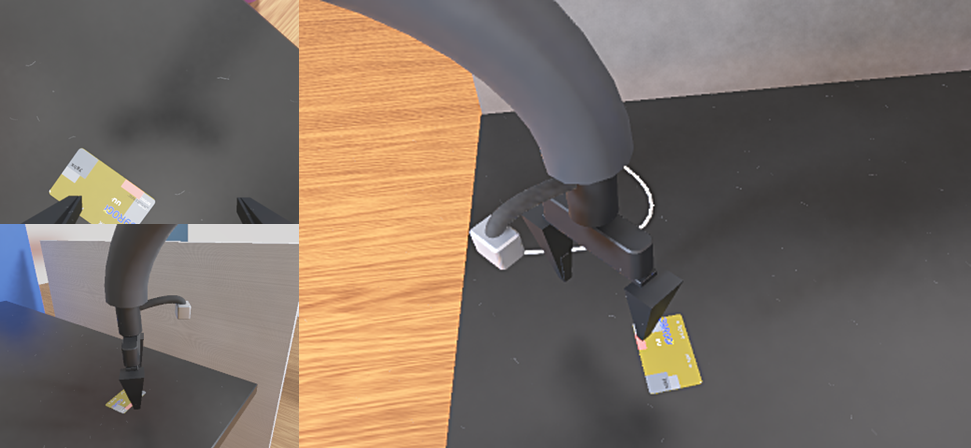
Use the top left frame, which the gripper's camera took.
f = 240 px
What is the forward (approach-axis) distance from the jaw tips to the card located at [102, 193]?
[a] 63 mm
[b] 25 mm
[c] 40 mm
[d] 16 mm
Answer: a
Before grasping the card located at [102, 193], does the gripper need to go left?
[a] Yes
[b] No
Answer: a
